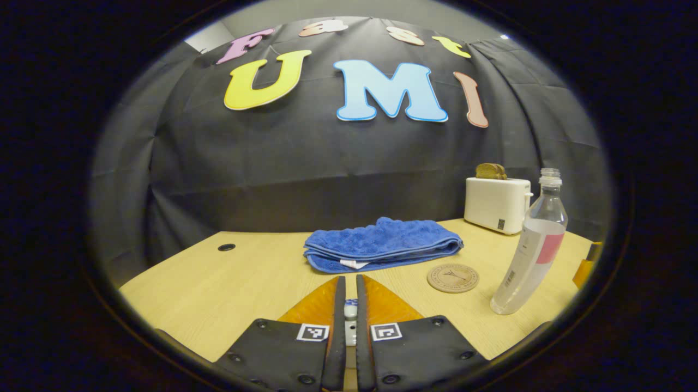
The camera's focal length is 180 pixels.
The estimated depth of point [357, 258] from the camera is 32 cm.
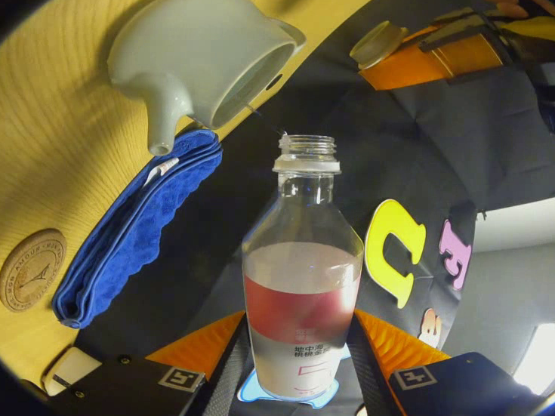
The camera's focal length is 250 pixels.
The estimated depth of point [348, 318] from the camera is 10 cm.
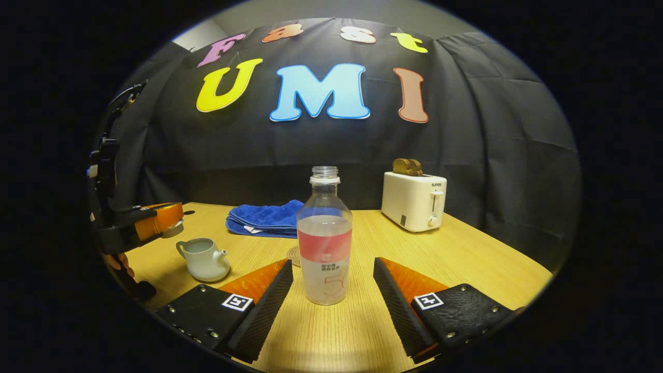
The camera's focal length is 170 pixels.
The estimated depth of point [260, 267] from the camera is 24 cm.
